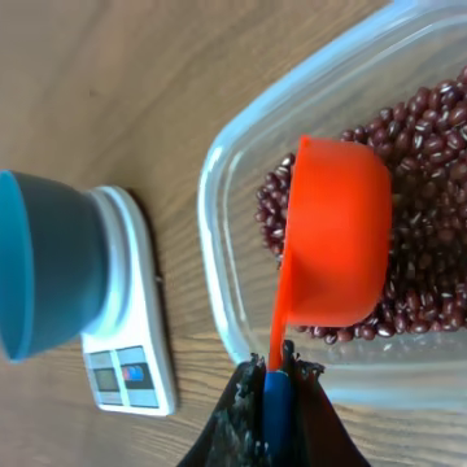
[request] How far does the blue bowl at (44,228) sit from the gripper fingertips (cm)? Round it. Format: JSON
[reply] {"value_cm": 29}
[request] Which way to the white scale at (125,341) from the tool tip, left or right? Format: JSON
[reply] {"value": "left"}
